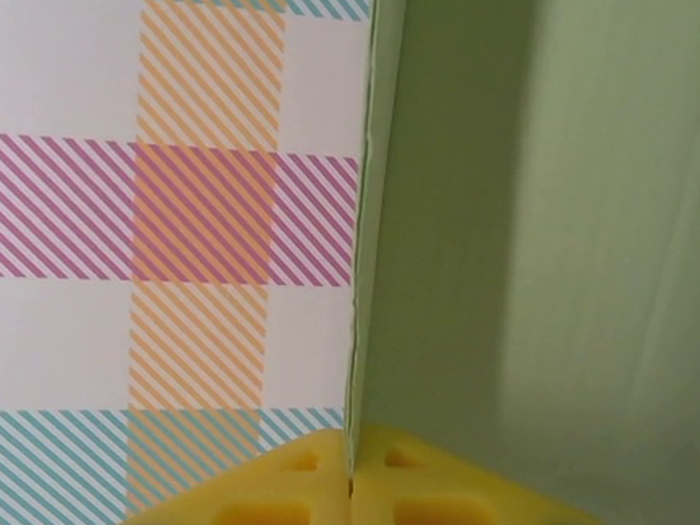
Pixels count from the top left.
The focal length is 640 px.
Query: In three-dimensional space, how far apart are the spot at [177, 154] and the sheet at pixel [614, 157] in centimeters? Tell me briefly.
Result: The spot at [177, 154] and the sheet at pixel [614, 157] are 32.7 centimeters apart.
Query: In this picture, how far from the camera is the sheet at pixel [614, 157] in centimeters? Tell me briefly.
Result: Relative to the camera, the sheet at pixel [614, 157] sits at a depth of 11.3 centimeters.
Query: How much distance separates the camera from the spot at [7, 522] in centimeters? Tell me briefly.
Result: The camera sees the spot at [7, 522] at a depth of 42.3 centimeters.
Query: How much is the distance from the spot at [10, 109] to the spot at [157, 88] in centimeters? Tell me briefly.
Result: Measured in 3D, the distance from the spot at [10, 109] to the spot at [157, 88] is 8.7 centimeters.
